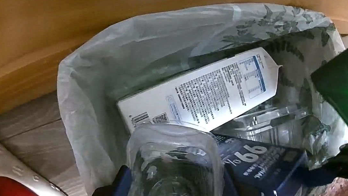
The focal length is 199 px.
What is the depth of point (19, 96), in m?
0.16
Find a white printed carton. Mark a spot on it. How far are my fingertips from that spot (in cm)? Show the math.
Where the fingertips would meet: at (173, 171), depth ≈ 13.1 cm
White printed carton: at (203, 90), depth ≈ 22.1 cm
Ahead = object depth − fingertip depth = 22.1 − 13.1 = 9.0 cm
Right of the fingertips ≈ 3.3 cm
Down from the fingertips ≈ -6.8 cm
Total distance = √(ahead² + right² + down²) = √(9.0² + 3.3² + (-6.8)²) = 11.8 cm
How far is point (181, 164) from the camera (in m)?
0.13
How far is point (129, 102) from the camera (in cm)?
19.8
